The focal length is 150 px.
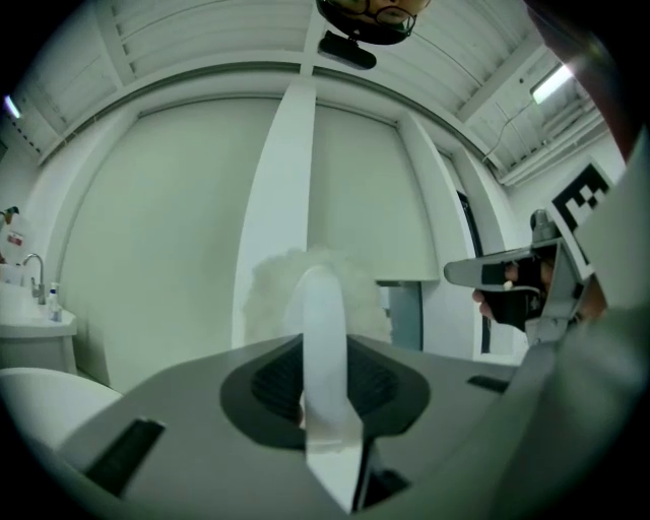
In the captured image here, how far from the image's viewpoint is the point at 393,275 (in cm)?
69.7

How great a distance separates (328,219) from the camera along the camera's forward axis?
2.250 feet

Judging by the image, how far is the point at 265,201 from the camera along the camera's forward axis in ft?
1.53

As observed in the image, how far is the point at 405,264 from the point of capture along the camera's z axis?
0.74 m

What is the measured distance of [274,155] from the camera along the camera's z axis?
1.704 ft

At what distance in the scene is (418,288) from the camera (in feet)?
2.93

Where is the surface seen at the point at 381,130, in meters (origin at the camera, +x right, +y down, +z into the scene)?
(0.453, -1.093, 1.062)

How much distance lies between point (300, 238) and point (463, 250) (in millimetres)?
785

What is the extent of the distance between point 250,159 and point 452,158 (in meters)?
2.08

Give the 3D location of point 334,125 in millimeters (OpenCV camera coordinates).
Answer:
(44, -960, 915)

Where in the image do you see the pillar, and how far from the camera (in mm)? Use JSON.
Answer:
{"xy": [282, 202], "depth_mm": 479}

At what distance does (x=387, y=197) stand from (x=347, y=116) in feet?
2.83

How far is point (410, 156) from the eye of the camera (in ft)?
3.18

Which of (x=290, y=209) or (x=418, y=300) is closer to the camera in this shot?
(x=290, y=209)

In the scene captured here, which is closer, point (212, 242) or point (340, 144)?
point (212, 242)

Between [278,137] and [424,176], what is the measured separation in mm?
912

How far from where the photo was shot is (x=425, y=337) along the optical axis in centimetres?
77.2

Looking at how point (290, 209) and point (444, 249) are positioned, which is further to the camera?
point (444, 249)
